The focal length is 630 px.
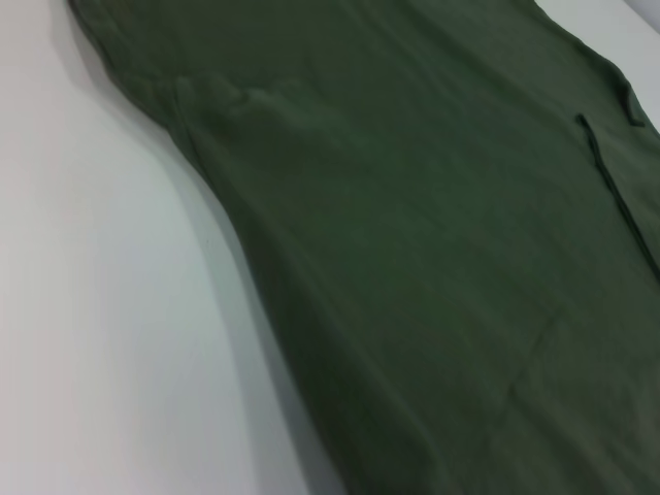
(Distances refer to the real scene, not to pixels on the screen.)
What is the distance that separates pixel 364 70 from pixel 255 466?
0.27m

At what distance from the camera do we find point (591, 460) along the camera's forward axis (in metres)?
0.26

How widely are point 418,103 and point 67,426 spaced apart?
0.973 ft

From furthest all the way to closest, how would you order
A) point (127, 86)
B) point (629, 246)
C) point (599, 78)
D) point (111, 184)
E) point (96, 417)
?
point (599, 78), point (629, 246), point (127, 86), point (111, 184), point (96, 417)

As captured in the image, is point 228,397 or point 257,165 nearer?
point 228,397

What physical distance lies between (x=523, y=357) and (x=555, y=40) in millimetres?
433

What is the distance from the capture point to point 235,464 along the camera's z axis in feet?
0.64

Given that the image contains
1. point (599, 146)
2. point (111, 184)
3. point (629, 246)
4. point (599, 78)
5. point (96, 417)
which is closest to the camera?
point (96, 417)

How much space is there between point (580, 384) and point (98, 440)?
21.4cm

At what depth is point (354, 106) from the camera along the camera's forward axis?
14.30 inches

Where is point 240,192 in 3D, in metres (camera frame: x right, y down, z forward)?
(-0.035, -0.026, 0.271)

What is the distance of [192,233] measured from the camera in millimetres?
248

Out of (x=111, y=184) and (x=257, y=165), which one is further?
(x=257, y=165)

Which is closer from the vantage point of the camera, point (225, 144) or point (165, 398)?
point (165, 398)

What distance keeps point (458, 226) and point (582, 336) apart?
0.270 ft

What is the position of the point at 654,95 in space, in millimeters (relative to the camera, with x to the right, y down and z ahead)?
(349, -165, 669)

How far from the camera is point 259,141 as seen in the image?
30.0 cm

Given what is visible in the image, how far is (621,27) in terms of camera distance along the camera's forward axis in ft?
2.63

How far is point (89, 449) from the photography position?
17.8cm

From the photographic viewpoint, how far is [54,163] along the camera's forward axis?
23.9cm

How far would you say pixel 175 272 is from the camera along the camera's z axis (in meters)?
0.23

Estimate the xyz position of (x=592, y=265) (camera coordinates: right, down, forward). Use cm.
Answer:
(15.7, 0.8, 36.8)

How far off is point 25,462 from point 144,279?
7.3 cm
